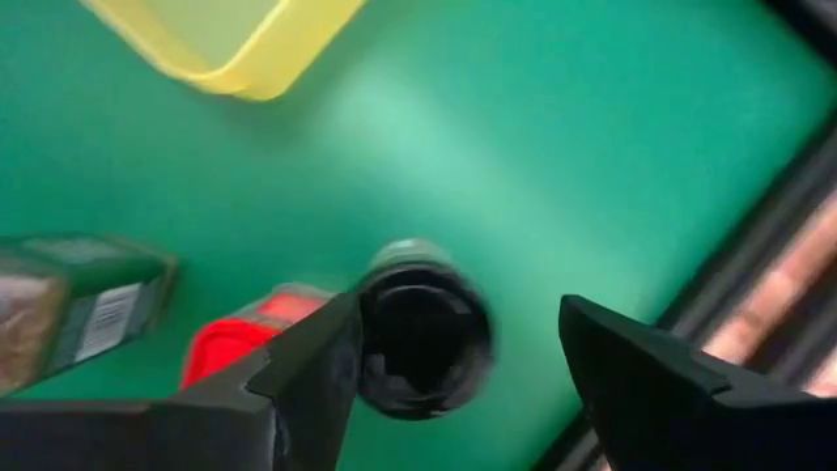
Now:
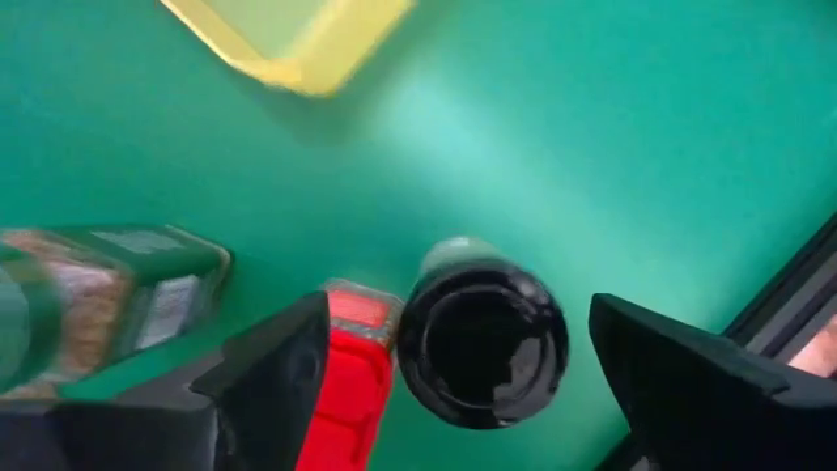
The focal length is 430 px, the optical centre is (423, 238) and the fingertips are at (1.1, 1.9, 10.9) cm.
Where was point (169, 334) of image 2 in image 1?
[111, 343]
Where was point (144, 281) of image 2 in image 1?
[82, 291]
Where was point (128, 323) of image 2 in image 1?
[65, 335]
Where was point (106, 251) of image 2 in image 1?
[39, 262]
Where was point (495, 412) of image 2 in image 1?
[434, 404]
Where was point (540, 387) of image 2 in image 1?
[472, 378]
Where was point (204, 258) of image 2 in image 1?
[148, 266]
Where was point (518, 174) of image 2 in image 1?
[467, 177]
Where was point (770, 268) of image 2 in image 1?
[695, 261]
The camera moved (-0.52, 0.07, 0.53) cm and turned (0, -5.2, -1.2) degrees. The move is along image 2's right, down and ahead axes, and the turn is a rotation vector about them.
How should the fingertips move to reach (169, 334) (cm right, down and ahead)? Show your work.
In image 1: (111, 343)
Lens distortion: small
With the camera's turn undone = (111, 343) rotated by (0, 5.2, 1.2) degrees = (165, 331)
Parallax in x = 165 - 169 = -4 px, too small to triangulate
Estimated depth ≈ 18.3 cm
Right of the camera ≈ -11.0 cm
Down from the camera ≈ 4.1 cm
From the fingertips = (right, down, depth) - fingertips = (-11.0, 4.1, 18.3) - (1.1, 1.9, 10.9) = (-12.1, 2.2, 7.4) cm
Between the fingers? no
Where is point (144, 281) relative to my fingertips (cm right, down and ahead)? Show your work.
In image 1: (82, 291)
Lens distortion: small
With the camera's turn undone = (82, 291) rotated by (0, 5.2, 1.2) degrees = (141, 281)
Parallax in x = 141 - 144 = -3 px, too small to triangulate
Estimated depth ≈ 15.4 cm
Right of the camera = (x - centre x) * depth / focal length = (144 - 423) * 15.4 / 430 = -10.0 cm
Down from the camera = (y - centre y) * depth / focal length = (281 - 238) * 15.4 / 430 = 1.5 cm
From the fingertips = (right, down, depth) - fingertips = (-10.0, 1.5, 15.4) - (1.1, 1.9, 10.9) = (-11.1, -0.4, 4.5) cm
Between the fingers? no
